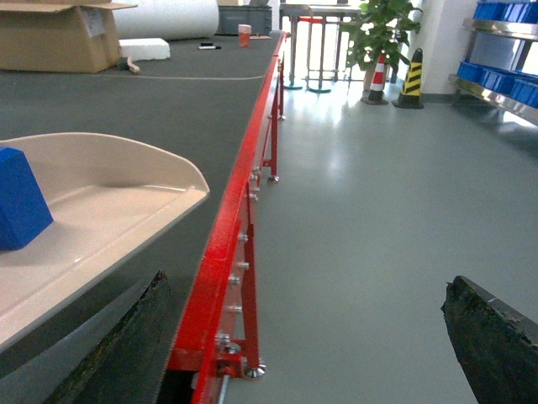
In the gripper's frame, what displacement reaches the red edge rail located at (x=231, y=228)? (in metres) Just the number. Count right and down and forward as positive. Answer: -0.07, 0.18, 0.30
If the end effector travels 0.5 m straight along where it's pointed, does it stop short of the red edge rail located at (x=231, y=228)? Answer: no
